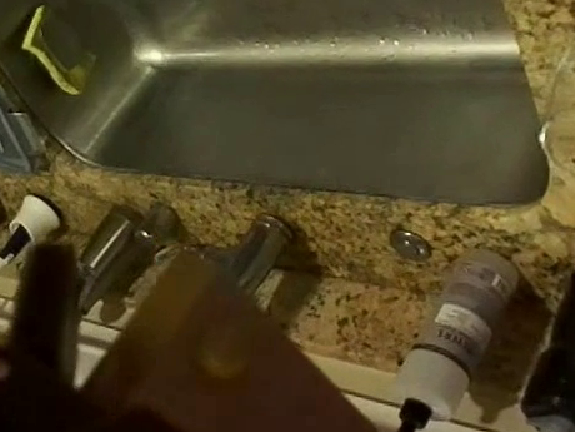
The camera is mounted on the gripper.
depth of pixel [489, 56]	108 centimetres
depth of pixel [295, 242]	116 centimetres
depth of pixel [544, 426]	74 centimetres
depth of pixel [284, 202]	111 centimetres
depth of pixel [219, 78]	132 centimetres
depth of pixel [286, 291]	118 centimetres
